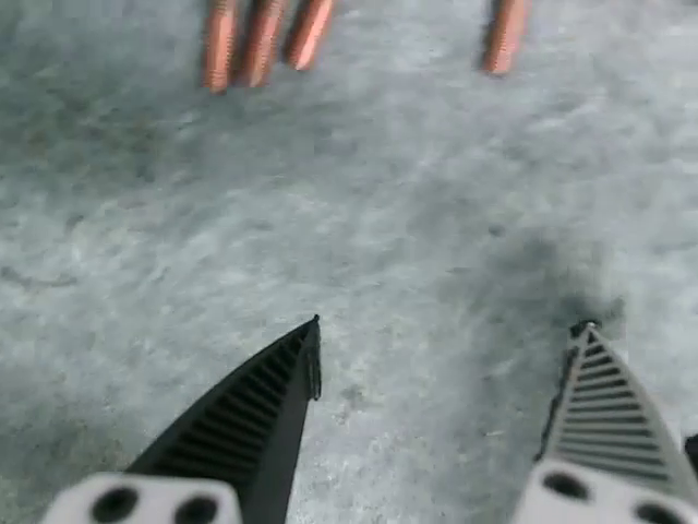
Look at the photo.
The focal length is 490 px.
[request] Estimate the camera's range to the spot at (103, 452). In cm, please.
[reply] 18.6
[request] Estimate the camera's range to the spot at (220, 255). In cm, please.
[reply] 18.7
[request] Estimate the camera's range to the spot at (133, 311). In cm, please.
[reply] 18.3
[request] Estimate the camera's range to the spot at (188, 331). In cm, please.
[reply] 18.7
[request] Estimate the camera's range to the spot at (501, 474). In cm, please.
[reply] 21.1
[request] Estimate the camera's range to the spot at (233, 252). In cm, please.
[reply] 18.7
